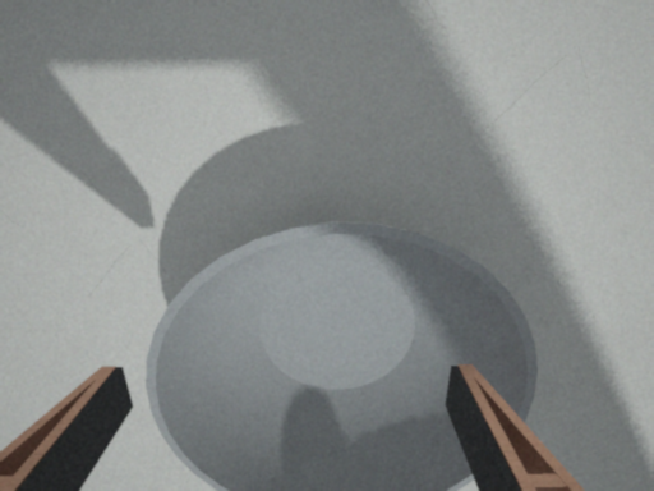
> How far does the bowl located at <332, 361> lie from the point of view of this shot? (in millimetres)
157 mm.
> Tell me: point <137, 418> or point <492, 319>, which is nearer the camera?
Point <492, 319>.
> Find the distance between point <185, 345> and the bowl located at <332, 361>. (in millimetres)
65 mm.
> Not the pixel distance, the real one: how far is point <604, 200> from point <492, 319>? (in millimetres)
68 mm.
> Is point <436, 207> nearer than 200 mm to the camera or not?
Yes.
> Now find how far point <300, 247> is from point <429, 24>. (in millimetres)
82 mm.
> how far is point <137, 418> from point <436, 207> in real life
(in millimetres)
173 mm.
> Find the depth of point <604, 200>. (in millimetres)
133 mm.
